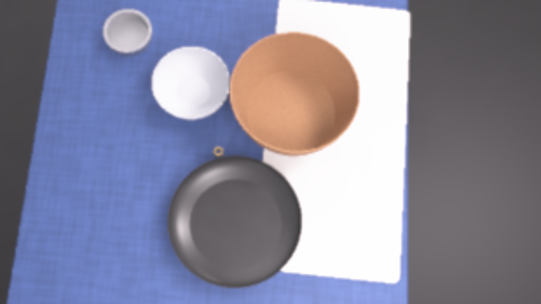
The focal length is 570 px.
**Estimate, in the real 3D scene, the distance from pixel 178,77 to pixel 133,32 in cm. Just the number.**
10.7

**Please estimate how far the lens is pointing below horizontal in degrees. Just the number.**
71

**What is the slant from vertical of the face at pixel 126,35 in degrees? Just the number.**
90

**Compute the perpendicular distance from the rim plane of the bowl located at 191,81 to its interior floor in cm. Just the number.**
3.3

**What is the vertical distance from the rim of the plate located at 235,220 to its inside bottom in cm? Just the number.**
2.2

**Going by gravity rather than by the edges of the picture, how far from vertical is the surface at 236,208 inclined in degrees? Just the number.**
90

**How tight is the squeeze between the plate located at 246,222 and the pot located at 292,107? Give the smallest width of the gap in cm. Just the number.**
1.8

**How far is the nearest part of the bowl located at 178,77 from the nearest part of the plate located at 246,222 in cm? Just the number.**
6.5

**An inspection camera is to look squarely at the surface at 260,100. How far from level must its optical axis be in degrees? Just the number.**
89

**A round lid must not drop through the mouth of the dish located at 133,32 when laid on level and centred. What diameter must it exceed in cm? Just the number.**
6.4

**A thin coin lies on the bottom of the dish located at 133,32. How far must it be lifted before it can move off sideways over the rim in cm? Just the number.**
1.8

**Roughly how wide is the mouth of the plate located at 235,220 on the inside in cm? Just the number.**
18.9

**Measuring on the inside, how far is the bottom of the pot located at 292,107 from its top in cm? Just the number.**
7.4

